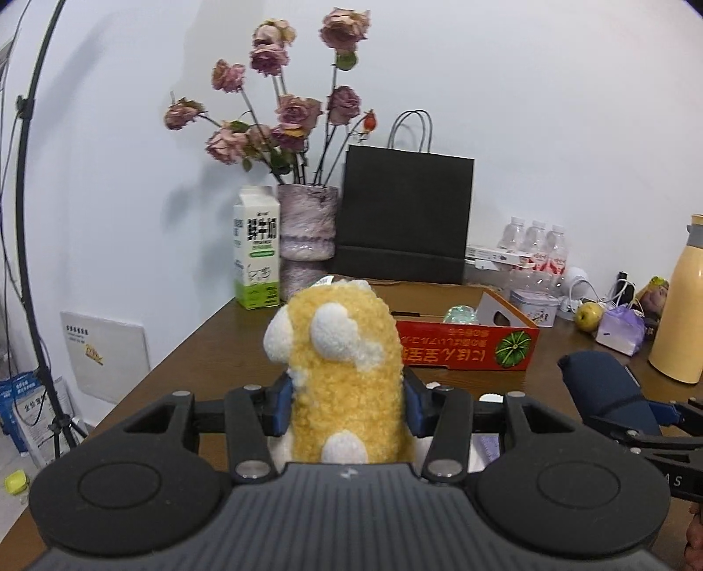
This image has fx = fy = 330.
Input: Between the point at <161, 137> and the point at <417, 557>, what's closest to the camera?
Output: point at <417, 557>
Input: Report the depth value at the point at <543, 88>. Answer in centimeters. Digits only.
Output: 60.8
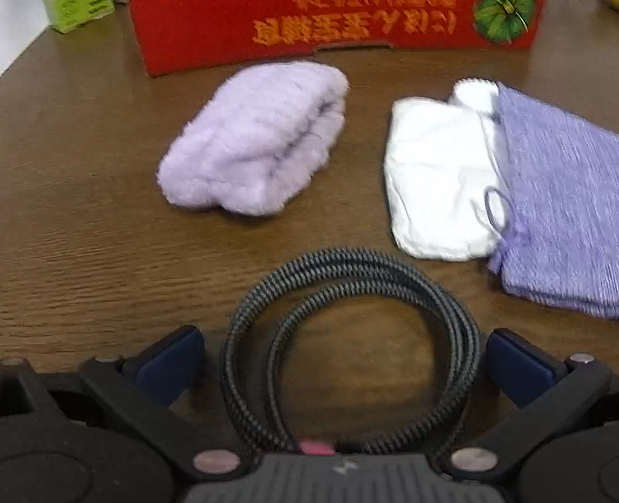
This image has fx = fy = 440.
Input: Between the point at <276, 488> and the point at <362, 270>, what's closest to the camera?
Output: point at <276, 488>
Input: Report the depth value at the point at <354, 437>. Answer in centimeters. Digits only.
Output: 13.6
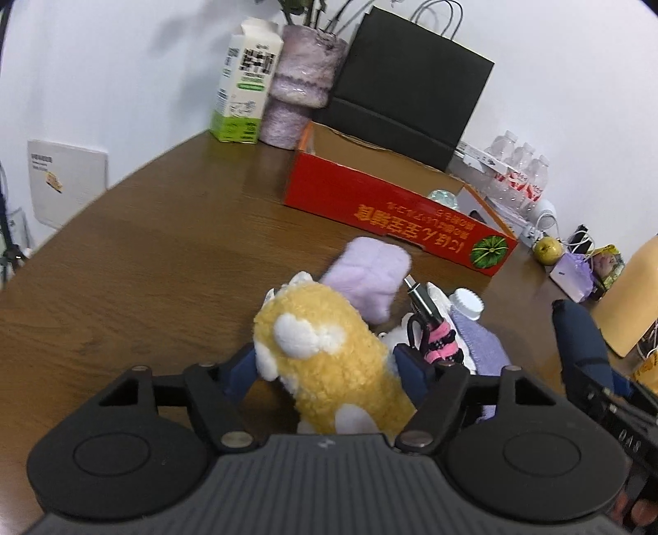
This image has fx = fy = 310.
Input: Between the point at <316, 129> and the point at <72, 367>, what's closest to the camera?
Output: point at <72, 367>
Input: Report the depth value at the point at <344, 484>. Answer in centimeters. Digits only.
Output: 4.6
